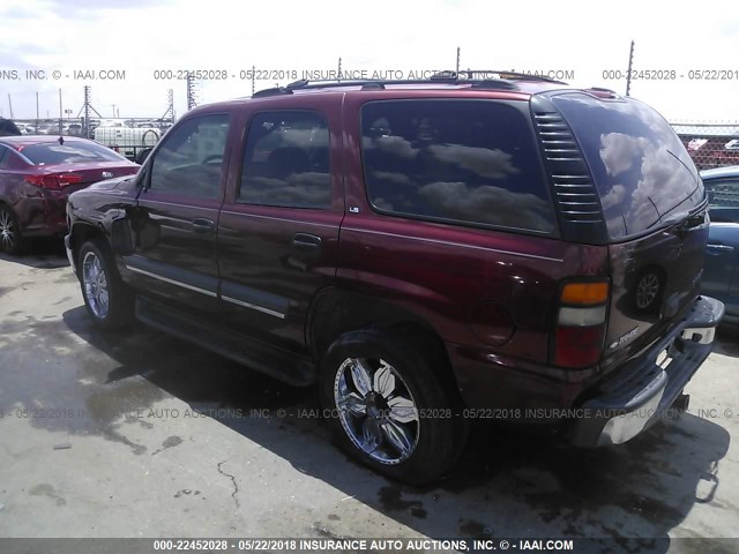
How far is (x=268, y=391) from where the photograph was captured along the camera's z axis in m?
4.10

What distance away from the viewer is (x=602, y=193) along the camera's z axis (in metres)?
2.46

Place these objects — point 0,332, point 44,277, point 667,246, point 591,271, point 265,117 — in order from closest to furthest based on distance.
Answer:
point 591,271 < point 667,246 < point 265,117 < point 0,332 < point 44,277

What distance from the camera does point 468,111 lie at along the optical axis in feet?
8.96

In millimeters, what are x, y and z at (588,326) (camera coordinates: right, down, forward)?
(872, 195, 2408)

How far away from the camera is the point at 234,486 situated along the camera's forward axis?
3.04 meters

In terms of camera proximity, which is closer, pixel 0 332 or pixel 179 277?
pixel 179 277

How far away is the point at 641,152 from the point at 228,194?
2316 mm

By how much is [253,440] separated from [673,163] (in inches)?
109

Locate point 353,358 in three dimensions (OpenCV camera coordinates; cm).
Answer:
(-8, 41, 308)

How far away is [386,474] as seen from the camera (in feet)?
10.2

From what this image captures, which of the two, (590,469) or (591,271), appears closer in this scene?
(591,271)

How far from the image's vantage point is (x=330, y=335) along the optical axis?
131 inches

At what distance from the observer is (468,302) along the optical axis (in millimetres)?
2590

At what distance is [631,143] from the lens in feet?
9.30

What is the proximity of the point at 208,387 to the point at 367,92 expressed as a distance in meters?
2.29

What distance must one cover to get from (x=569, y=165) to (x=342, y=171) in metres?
1.17

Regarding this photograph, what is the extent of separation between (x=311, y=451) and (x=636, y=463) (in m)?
1.77

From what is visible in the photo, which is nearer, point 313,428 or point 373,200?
point 373,200

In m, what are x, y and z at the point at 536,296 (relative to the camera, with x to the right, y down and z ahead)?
(0.67, 0.08, 2.41)

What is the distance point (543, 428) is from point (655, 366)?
678mm

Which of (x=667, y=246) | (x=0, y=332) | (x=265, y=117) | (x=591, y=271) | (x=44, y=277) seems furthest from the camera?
(x=44, y=277)

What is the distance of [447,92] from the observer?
2.82 m
